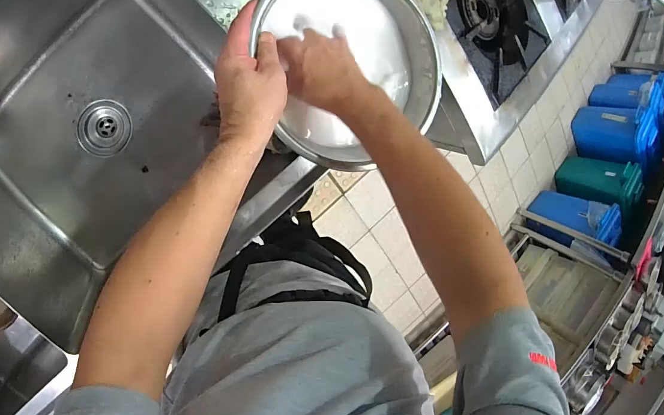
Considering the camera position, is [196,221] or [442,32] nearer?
[196,221]

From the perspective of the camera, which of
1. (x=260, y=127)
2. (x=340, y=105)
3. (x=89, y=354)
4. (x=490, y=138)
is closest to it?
(x=89, y=354)

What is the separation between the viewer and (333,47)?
0.391 m

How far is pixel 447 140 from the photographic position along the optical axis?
2.467ft

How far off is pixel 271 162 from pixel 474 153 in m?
0.412

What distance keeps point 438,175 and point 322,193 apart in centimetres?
122.2

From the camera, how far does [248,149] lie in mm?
332

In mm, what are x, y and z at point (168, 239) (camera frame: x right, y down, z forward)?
(-129, 26, 273)

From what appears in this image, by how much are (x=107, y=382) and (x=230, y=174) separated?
20.7cm

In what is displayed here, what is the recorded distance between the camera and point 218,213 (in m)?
0.317

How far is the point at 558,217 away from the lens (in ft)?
7.188

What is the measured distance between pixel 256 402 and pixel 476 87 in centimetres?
64.4

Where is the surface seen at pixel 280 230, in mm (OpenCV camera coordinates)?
(-188, 82, 1333)

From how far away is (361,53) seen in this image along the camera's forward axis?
0.446 metres

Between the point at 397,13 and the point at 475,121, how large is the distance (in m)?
0.303

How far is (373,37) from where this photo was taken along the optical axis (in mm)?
446

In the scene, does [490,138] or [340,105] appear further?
[490,138]

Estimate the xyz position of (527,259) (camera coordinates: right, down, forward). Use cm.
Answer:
(116.4, 28.4, 193.5)

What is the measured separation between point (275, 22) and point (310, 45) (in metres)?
0.050

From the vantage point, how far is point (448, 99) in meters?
0.659

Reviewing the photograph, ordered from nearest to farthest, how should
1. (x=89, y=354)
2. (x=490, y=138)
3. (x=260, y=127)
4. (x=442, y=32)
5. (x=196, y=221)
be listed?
(x=89, y=354) < (x=196, y=221) < (x=260, y=127) < (x=442, y=32) < (x=490, y=138)

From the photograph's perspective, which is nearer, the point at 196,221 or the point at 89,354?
the point at 89,354

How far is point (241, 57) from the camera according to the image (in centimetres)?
33.2
